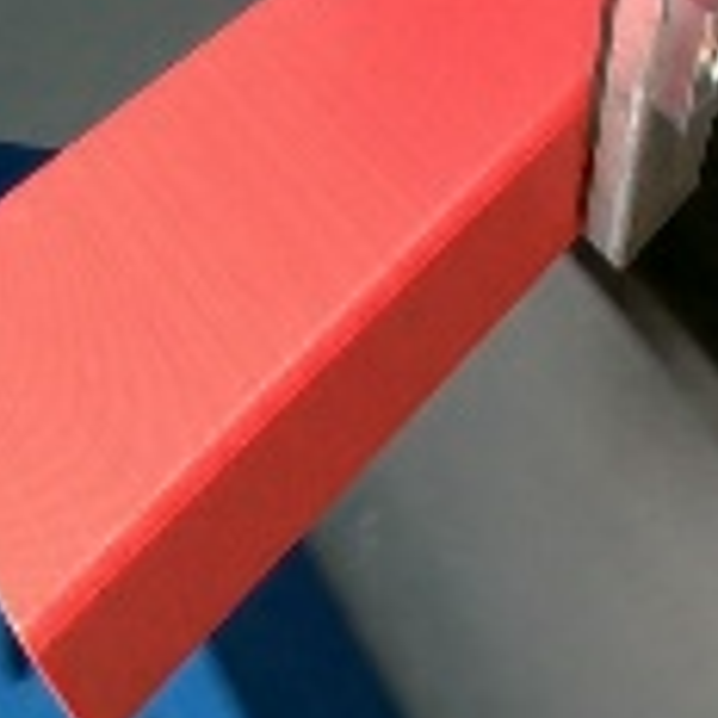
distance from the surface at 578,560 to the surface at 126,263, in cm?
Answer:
15 centimeters
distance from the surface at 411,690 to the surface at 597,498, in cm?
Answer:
7 centimeters
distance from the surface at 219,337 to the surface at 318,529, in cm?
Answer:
18 centimeters
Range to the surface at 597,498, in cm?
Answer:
23 centimeters
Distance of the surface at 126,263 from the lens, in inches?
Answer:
5 inches
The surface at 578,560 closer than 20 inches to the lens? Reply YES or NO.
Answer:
YES
